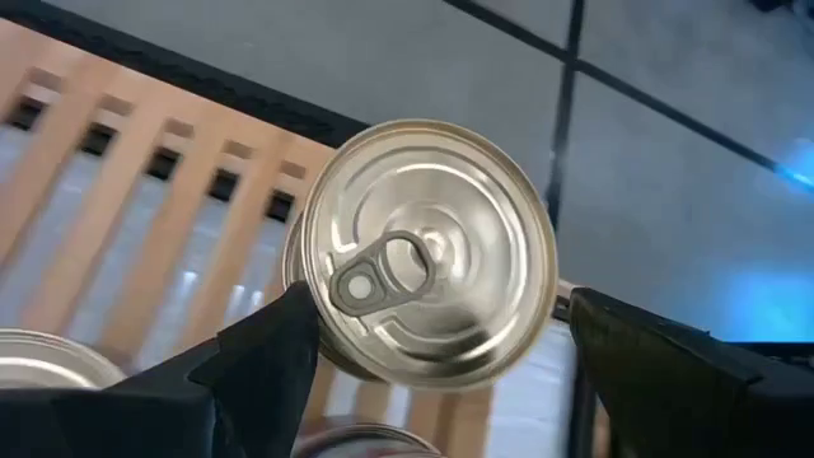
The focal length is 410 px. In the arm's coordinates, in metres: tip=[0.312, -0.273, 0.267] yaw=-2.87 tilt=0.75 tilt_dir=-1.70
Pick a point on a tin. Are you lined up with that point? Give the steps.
Tin: pixel (46, 361)
Going straight down, the gripper lands at: (452, 298)
Gap right in the image ≈ -0.106 m
Gap up in the image ≈ -0.017 m
Image right, in the arm's axes = (cos(yaw), sin(yaw)) = (cos(-2.87), sin(-2.87)) = (-0.963, -0.268)
Image up, in the arm's axes = (-sin(yaw), cos(yaw)) = (0.268, -0.963)
Move = gap right × image right + gap up × image up = -0.106 × (-0.963, -0.268) + (-0.017) × (0.268, -0.963) = (0.098, 0.045) m
New position = tip + move = (0.312, -0.273) + (0.098, 0.045) = (0.410, -0.228) m
Distance to move = √(0.098² + 0.045²) = 0.108 m
Lined up (within 0.02 m)? 0.108 ≥ 0.02, so no
